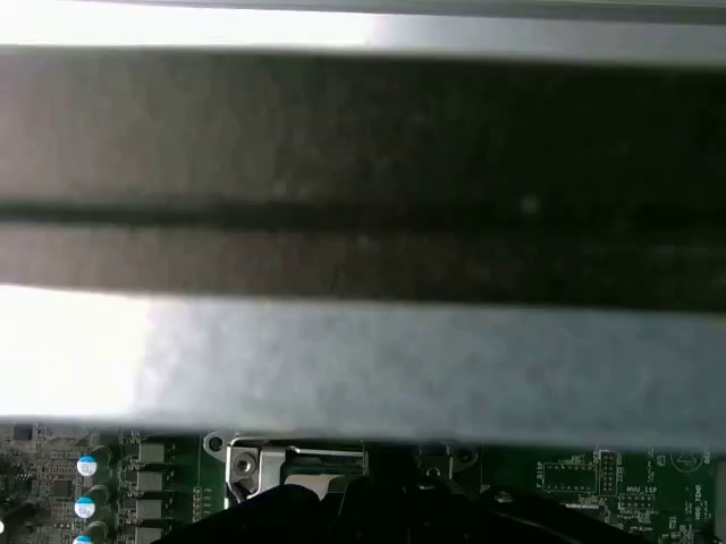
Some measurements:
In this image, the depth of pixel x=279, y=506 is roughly 13 cm.
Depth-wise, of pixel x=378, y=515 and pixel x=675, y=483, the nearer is pixel x=378, y=515.
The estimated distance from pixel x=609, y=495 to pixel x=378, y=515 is 10 cm.
